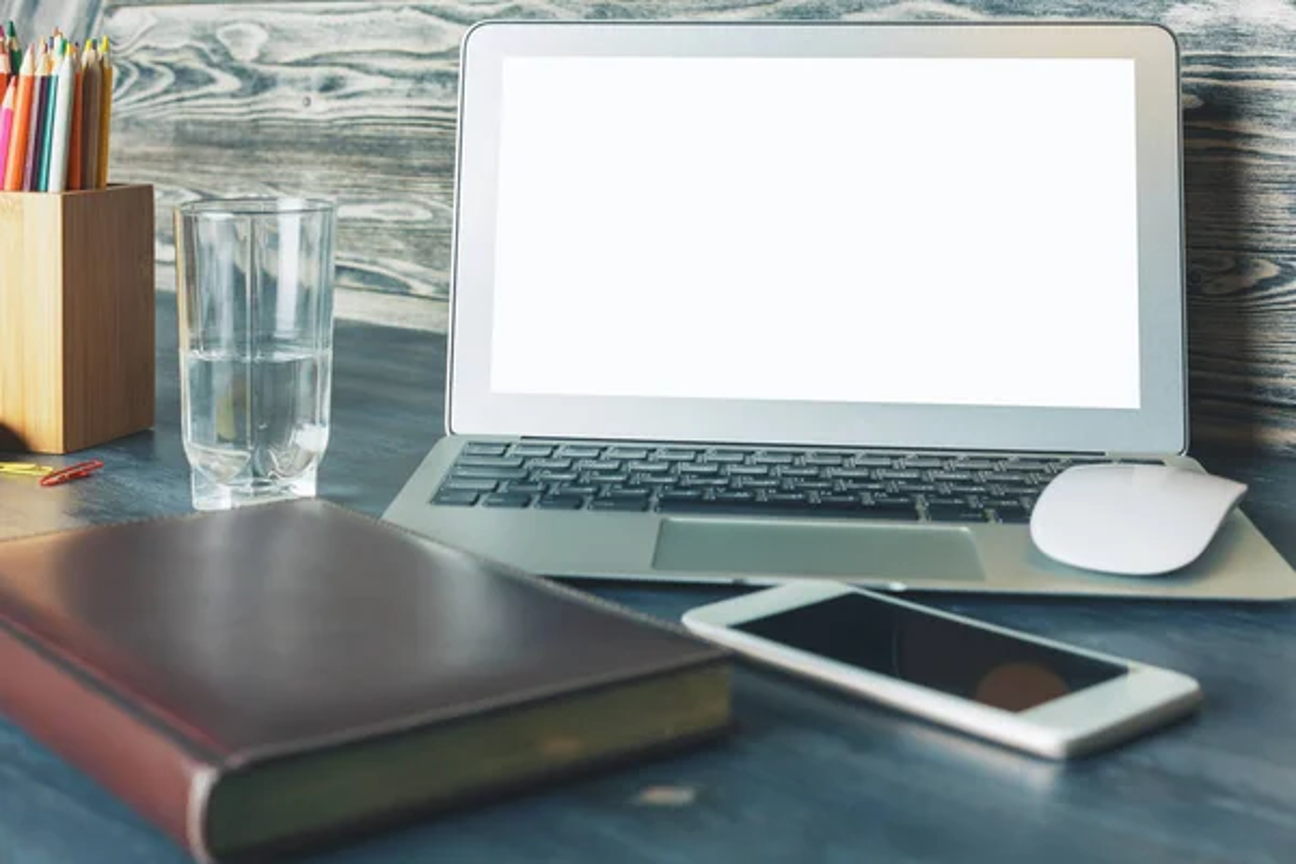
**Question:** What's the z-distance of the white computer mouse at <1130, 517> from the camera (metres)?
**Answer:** The camera is 0.882 metres from the white computer mouse at <1130, 517>.

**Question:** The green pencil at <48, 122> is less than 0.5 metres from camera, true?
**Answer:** No

